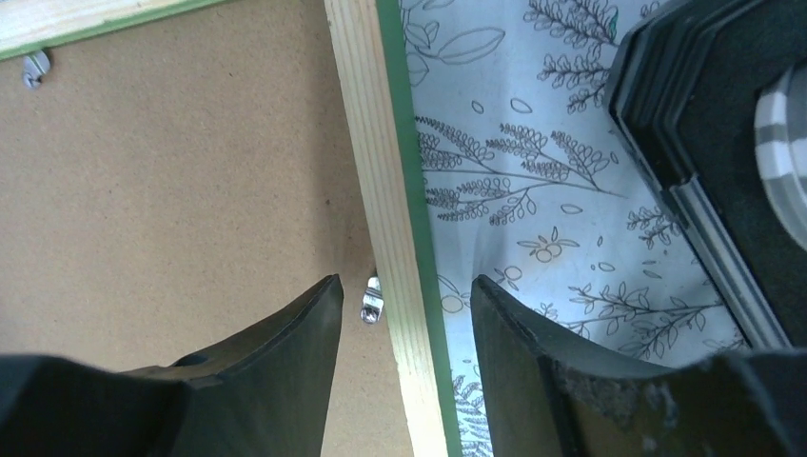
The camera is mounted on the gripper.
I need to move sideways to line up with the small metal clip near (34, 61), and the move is 15.0 cm to the left.
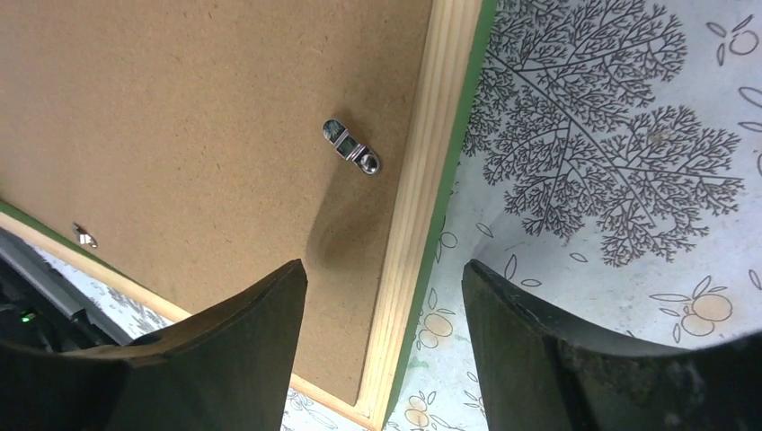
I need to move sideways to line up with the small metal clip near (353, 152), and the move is 1.0 cm to the left.
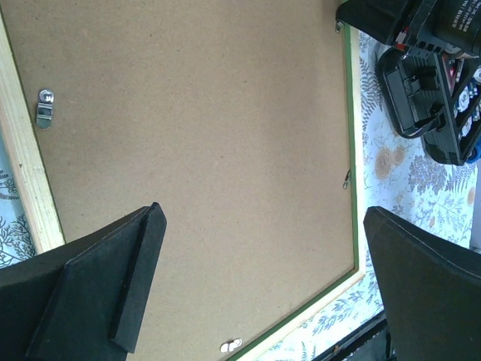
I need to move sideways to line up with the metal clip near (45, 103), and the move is 13.4 cm to the left.
